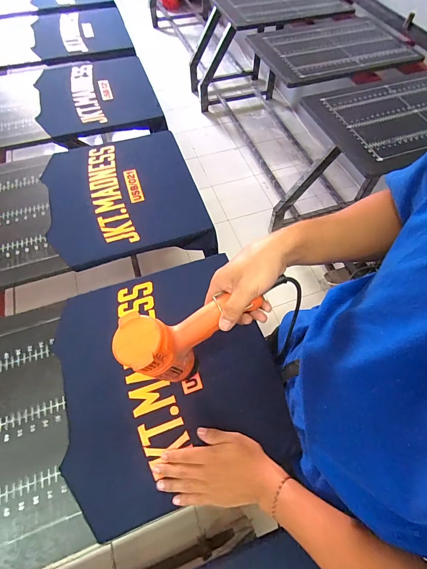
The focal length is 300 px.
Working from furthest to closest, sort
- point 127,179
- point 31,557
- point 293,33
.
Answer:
1. point 293,33
2. point 127,179
3. point 31,557

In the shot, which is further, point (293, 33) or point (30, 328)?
point (293, 33)

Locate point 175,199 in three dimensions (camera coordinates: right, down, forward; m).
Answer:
(-0.100, -0.237, 0.783)

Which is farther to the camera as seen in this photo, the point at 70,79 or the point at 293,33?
the point at 293,33

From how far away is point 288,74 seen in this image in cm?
107.2

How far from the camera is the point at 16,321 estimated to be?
60.1 centimetres

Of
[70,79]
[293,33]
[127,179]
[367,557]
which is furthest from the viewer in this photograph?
[293,33]

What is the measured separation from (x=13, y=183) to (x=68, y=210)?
7.28 inches

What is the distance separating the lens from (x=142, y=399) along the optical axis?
0.537m

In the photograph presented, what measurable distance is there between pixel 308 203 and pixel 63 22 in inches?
64.97

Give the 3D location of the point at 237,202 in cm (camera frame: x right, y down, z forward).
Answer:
(17.0, -60.1, 205.9)

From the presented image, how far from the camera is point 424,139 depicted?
0.877 m

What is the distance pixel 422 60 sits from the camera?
1.103m

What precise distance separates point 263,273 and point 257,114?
2.595m

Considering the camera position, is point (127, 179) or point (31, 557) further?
point (127, 179)

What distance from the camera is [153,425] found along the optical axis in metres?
0.521

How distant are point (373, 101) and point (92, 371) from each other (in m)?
1.191

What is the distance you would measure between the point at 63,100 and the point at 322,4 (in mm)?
1341

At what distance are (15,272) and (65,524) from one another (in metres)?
0.476

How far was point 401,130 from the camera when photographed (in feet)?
2.958

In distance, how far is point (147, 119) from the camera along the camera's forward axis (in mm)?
949

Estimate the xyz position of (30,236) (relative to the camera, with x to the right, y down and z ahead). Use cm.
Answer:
(-43.2, -12.2, 70.7)

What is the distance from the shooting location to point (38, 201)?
760 millimetres
